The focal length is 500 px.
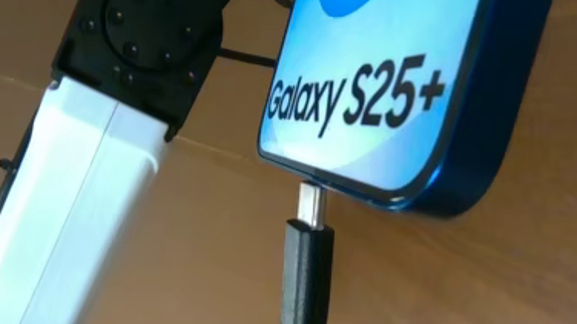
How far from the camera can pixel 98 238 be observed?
0.785ft

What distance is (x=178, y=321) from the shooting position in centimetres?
88.0

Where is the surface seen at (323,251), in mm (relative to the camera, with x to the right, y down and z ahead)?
(6, 16, 90)

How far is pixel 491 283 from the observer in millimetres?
472

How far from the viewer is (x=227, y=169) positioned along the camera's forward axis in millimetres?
875

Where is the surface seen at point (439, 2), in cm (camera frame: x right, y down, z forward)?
(1.8, -1.9, 6.1)

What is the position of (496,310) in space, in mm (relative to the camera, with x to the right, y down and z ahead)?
(196, 140, 454)

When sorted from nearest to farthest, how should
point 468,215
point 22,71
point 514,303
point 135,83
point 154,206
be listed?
point 135,83 → point 514,303 → point 468,215 → point 22,71 → point 154,206

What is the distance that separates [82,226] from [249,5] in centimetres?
65.2

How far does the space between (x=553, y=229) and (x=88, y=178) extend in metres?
0.381

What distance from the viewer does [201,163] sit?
86.2cm

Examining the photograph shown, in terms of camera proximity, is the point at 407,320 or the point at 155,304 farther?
the point at 155,304

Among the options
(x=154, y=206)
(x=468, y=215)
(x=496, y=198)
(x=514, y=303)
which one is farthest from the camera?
(x=154, y=206)

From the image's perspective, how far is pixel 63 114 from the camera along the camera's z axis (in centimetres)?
22.2

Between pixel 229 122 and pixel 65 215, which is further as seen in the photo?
pixel 229 122

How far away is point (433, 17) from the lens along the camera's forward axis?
62 millimetres

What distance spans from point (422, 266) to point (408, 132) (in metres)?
0.562

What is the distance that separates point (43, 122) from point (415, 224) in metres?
0.499

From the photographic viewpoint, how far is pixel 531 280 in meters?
0.428

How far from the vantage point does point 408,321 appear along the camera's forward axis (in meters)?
0.577

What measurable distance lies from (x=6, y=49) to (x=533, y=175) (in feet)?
2.418

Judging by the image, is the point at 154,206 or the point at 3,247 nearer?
the point at 3,247
